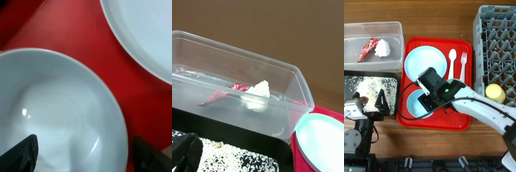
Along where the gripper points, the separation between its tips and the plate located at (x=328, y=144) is 19.4 cm.
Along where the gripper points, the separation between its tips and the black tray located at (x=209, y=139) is 12.8 cm.
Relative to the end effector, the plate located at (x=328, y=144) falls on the right.
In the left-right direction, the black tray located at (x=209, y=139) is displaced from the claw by 11.5 cm left.
